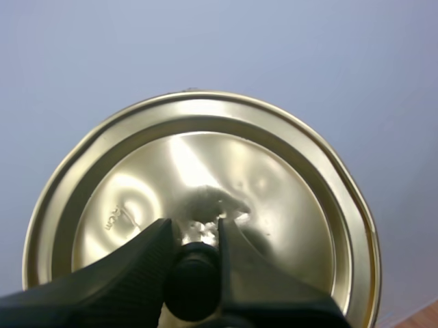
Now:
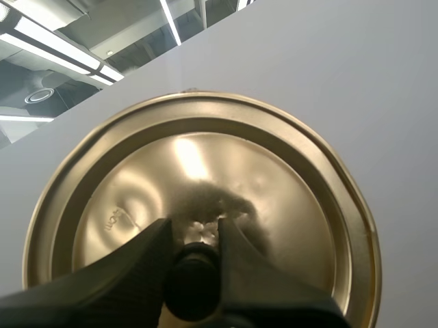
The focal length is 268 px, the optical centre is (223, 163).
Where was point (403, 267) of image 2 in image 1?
hidden
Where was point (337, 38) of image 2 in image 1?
out of view
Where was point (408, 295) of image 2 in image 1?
hidden
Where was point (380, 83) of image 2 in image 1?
out of view
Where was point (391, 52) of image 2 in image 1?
out of view
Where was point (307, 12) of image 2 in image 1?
out of view
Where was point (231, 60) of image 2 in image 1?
out of view
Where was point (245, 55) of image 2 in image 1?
out of view
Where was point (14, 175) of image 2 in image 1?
out of view
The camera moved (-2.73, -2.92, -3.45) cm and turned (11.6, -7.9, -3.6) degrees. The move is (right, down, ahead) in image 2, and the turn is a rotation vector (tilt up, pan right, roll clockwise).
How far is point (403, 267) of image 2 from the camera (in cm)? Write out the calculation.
Match in image 1: hidden, so can't triangulate
Estimated depth ≈ 30.7 cm
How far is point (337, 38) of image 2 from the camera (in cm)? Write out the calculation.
Match in image 1: out of view, so can't triangulate
Estimated depth ≈ 36.0 cm
